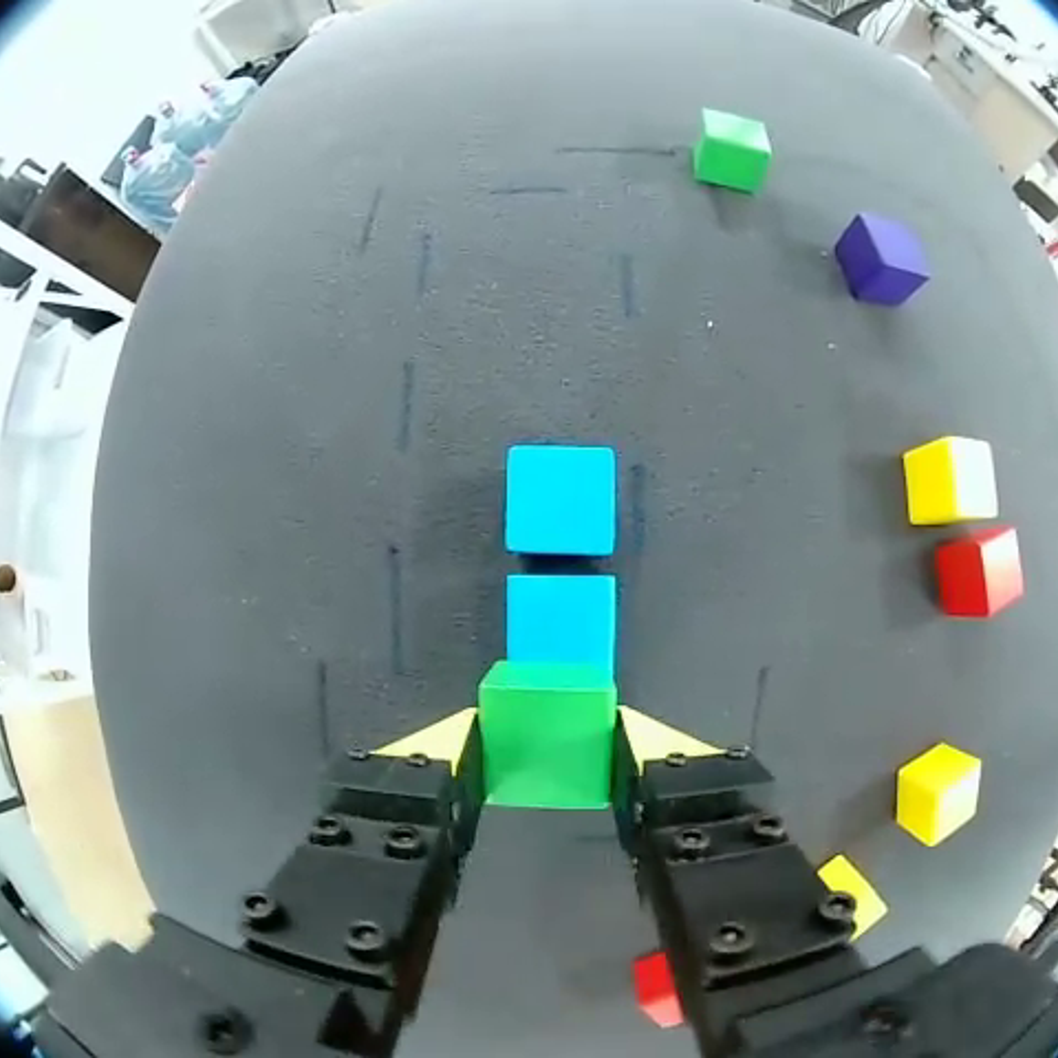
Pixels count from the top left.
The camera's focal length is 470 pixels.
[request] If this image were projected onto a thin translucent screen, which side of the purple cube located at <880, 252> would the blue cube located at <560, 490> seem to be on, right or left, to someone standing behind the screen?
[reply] Right.
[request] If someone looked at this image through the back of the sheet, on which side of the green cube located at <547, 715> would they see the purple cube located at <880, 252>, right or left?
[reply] Left.
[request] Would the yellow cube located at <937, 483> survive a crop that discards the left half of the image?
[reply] Yes.
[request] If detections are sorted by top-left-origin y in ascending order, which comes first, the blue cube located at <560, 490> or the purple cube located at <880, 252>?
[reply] The purple cube.
